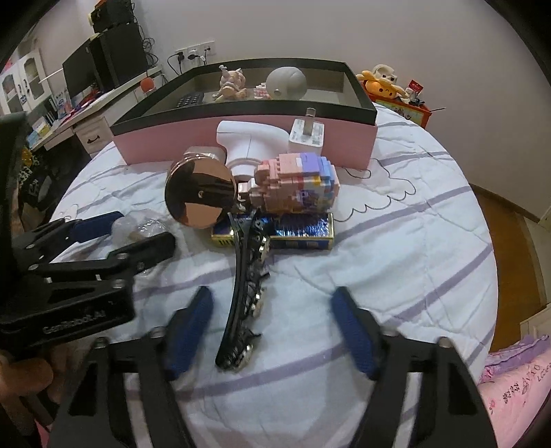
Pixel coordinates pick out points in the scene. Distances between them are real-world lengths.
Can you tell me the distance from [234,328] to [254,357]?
0.78 inches

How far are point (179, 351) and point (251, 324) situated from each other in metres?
0.050

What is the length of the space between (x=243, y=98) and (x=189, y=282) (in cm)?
27.0

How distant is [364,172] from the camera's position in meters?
0.174

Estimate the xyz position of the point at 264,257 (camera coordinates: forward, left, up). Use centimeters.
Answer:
(12.7, 0.4, -1.3)

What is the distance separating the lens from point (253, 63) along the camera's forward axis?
0.280 meters

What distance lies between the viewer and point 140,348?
62 millimetres

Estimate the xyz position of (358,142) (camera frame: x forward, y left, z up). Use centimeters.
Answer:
(15.5, -7.3, 7.9)

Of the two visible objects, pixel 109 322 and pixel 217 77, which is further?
pixel 217 77

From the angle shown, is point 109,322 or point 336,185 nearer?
point 109,322

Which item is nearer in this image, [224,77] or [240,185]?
[240,185]

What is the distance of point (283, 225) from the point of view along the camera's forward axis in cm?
13.4

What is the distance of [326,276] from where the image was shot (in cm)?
12.4

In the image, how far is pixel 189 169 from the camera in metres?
0.114

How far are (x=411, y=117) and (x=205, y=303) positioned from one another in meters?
1.075

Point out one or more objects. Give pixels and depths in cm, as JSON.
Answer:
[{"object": "pink-and-lilac brick model", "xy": [296, 183], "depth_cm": 11.5}]

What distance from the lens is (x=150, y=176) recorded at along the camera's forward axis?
0.193 meters

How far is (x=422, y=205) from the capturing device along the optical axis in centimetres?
14.9
